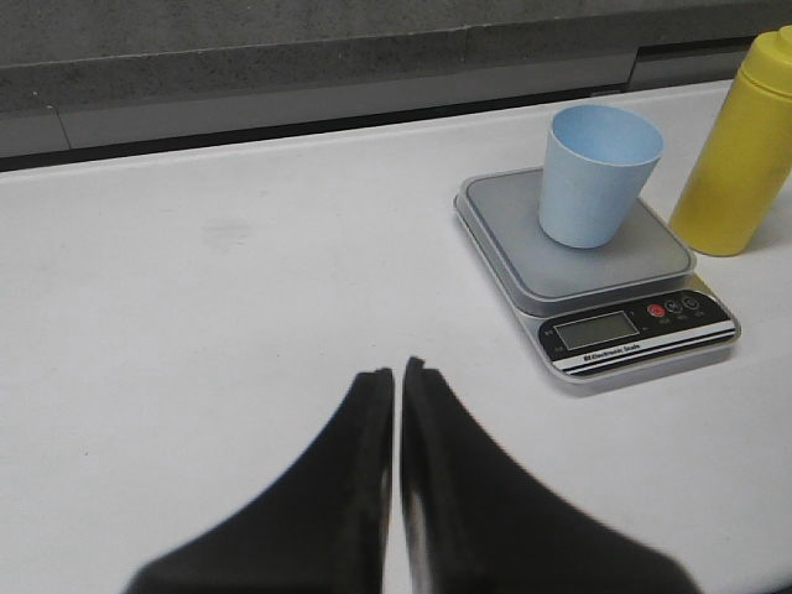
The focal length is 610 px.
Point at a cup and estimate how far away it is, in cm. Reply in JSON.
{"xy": [597, 172], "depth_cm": 38.7}
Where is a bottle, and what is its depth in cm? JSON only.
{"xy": [741, 144], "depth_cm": 46.0}
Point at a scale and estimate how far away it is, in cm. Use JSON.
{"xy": [594, 267], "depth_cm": 43.6}
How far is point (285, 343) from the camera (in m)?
0.42
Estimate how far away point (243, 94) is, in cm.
56.3
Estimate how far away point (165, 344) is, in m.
0.41
